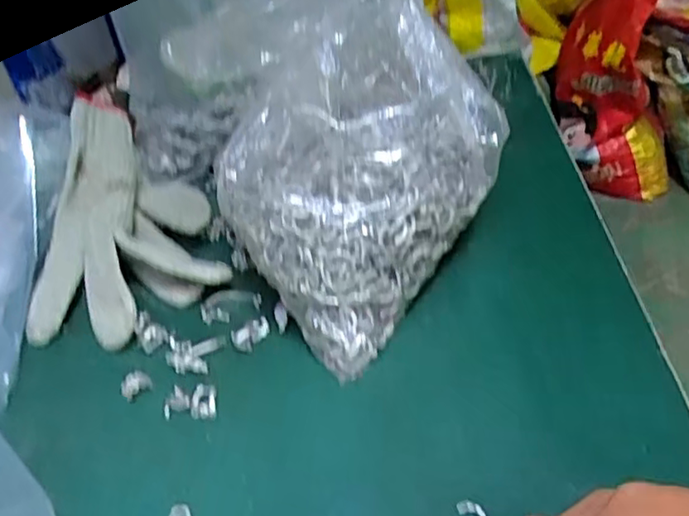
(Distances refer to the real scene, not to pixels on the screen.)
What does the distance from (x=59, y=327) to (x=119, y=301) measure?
0.044 meters

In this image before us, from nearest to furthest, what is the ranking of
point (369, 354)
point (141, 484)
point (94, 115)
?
point (141, 484) < point (369, 354) < point (94, 115)

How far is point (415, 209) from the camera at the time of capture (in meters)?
0.343

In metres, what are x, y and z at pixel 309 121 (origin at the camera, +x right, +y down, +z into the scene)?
(-0.019, -0.074, 0.357)

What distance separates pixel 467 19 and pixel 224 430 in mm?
1169

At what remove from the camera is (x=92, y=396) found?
0.360 metres

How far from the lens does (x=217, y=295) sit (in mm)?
403

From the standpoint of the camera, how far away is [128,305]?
386mm

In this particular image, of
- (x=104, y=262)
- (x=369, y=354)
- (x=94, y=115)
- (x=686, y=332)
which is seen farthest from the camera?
(x=686, y=332)

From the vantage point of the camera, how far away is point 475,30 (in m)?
1.366

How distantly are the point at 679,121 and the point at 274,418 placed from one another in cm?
153.6

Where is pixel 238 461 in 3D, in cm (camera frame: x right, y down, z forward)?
(-5.2, 9.9, 32.1)

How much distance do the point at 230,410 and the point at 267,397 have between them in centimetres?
2.0

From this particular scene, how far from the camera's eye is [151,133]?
514 millimetres

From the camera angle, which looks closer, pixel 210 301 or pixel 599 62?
pixel 210 301

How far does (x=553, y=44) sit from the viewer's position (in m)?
1.692

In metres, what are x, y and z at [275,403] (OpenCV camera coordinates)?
(-0.036, 0.076, 0.342)

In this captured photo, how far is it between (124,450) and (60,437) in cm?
3.7

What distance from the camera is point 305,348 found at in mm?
366

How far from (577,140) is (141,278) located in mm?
1412

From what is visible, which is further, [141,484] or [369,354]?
[369,354]

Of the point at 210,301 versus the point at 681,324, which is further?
the point at 681,324

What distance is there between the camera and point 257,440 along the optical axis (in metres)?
0.328
